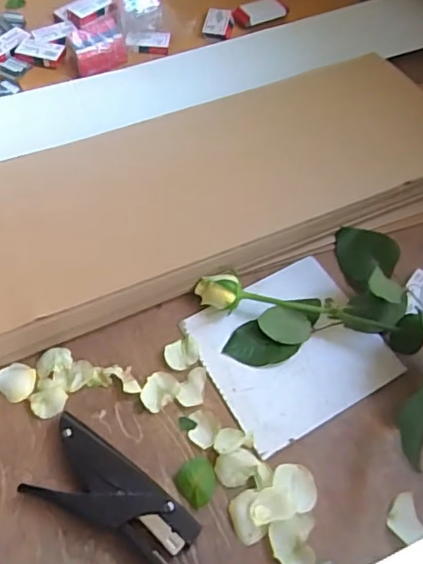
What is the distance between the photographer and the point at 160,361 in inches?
22.05

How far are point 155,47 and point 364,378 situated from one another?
0.556 metres

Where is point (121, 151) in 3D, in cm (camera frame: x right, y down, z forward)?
(-10.7, -15.5, 63.0)

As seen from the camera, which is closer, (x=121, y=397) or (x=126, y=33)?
(x=121, y=397)

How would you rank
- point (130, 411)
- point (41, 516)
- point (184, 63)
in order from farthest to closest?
point (184, 63) > point (130, 411) > point (41, 516)

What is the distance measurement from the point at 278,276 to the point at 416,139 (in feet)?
0.761

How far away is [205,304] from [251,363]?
0.249ft

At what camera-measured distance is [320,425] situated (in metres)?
0.538

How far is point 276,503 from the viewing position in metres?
0.491

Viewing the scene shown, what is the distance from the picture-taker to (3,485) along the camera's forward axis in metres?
0.493

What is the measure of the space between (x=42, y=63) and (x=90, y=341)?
1.484ft

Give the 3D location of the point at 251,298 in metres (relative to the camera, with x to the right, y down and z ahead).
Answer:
(0.040, 0.016, 0.581)

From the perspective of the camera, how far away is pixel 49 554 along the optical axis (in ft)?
1.553

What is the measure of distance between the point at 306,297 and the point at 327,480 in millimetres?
177

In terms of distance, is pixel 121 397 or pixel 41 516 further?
pixel 121 397

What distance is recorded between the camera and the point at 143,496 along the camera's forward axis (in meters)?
0.478

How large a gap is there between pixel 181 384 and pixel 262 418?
8.2cm

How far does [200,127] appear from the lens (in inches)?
25.46

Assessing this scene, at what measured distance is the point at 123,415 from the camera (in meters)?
0.534

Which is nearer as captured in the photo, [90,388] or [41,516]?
[41,516]

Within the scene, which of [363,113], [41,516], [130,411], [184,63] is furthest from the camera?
[184,63]

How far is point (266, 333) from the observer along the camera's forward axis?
1.865 feet

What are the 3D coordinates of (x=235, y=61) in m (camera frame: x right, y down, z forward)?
(0.037, -0.337, 0.808)
